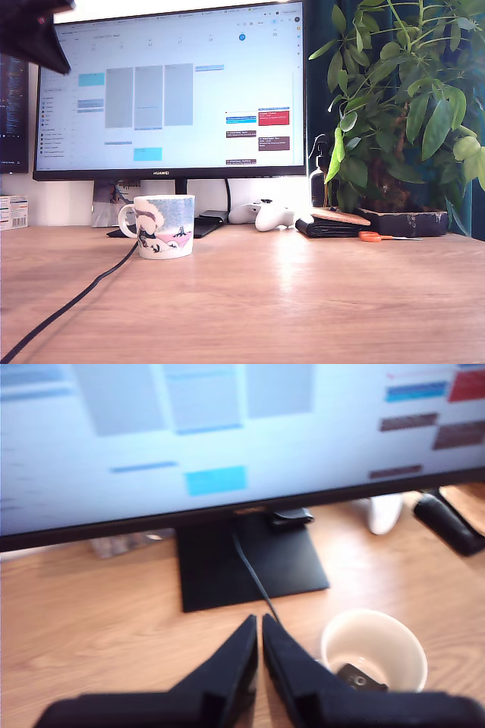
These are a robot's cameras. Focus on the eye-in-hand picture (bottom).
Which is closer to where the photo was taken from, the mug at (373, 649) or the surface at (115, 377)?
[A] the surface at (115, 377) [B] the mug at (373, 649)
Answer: A
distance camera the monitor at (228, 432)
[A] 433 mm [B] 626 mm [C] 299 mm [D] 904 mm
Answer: C
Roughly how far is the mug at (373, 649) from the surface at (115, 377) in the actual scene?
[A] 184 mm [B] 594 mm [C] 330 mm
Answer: C
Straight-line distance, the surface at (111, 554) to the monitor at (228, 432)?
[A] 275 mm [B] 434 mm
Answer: A
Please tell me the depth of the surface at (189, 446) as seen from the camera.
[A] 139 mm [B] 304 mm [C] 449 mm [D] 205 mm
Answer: B
